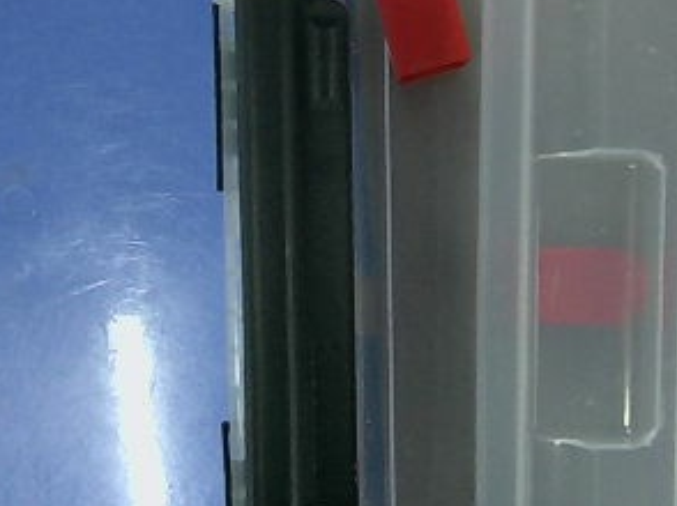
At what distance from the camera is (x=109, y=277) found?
1.560 feet

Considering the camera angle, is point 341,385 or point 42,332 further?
point 42,332

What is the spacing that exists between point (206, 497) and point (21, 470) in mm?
83

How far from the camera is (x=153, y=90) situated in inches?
18.60

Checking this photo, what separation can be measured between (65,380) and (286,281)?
0.693 ft

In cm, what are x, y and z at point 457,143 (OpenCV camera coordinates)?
(5.2, -4.8, 46.8)

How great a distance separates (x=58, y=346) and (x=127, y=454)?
57mm

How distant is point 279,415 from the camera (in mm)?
302

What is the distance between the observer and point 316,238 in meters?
0.305

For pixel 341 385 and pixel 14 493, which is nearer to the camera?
pixel 341 385

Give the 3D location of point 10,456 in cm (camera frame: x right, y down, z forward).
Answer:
(-14.6, 9.1, 48.0)

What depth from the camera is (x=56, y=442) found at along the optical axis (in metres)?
0.479

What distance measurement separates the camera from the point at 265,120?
0.300 metres

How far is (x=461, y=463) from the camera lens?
0.475 m

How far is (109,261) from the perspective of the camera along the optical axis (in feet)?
1.559

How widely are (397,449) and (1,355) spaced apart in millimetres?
180

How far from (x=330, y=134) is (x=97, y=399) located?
22.3cm

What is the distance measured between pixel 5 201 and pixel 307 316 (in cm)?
22.4

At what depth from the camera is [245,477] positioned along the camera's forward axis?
1.004 ft

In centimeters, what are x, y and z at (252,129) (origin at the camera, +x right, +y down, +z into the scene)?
(-2.4, -3.4, 30.0)
